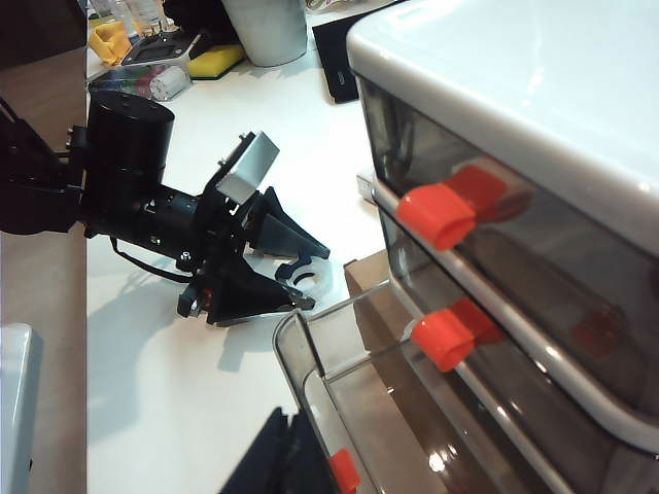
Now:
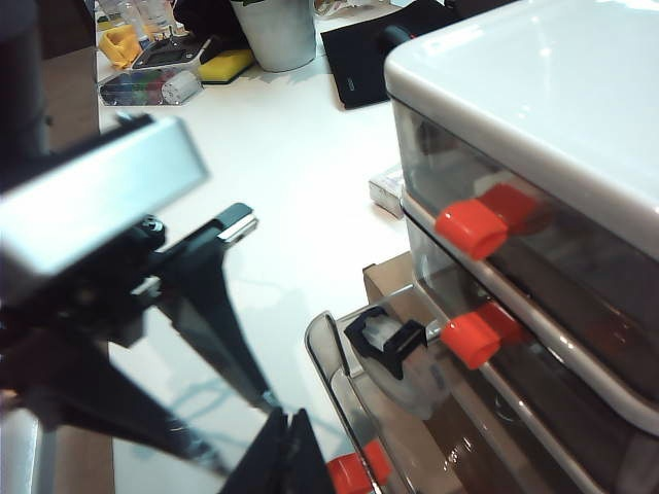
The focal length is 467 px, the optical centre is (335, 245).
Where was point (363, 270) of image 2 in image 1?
[344, 266]
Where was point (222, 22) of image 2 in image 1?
[212, 16]
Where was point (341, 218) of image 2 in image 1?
[328, 214]
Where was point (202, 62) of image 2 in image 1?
[191, 57]
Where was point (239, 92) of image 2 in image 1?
[228, 87]
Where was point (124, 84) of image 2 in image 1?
[112, 81]
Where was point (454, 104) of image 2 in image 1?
[415, 75]
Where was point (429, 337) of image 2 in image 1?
[407, 336]
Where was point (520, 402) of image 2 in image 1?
[498, 408]
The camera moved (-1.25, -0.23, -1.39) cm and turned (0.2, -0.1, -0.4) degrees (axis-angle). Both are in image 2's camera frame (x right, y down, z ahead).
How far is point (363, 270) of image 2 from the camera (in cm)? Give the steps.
Same point in image 1: (344, 266)
Lens distortion: small
Corrected for the turn = (344, 266) rotated by (-0.2, 0.1, 0.4) degrees = (345, 268)
Shift in x = 345 - 363 = -18 px
Pixels from centre = 345 - 335 = 10 px
Depth = (focal length * move right - pixels from centre * move ahead) / shift = (467 * (-1.25) - 10 * (-1.39)) / (-18) = (-583.75 - (-13.9)) / (-18) = -569.85 / (-18) = 31.7 cm
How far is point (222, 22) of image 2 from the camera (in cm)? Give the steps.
Same point in image 1: (212, 16)
Lens distortion: small
Corrected for the turn = (212, 16) rotated by (-0.2, 0.1, 0.4) degrees = (215, 17)
Shift in x = 215 - 222 = -7 px, too small to triangulate
Depth ~ 97.0 cm
